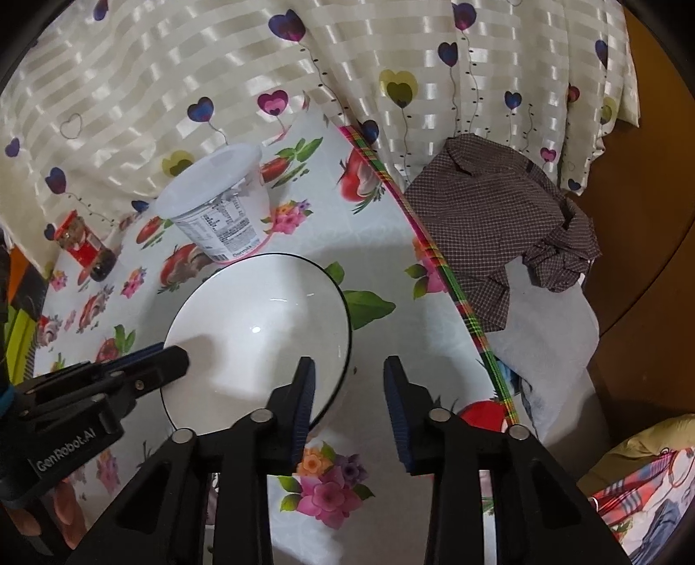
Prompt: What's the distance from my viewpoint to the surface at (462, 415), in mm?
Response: 139 mm

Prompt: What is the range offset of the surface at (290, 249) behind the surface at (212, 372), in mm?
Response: 100 mm

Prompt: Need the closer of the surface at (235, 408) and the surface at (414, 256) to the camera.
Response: the surface at (235, 408)

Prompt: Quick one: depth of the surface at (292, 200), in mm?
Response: 296 mm

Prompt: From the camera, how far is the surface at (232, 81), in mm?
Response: 296 mm

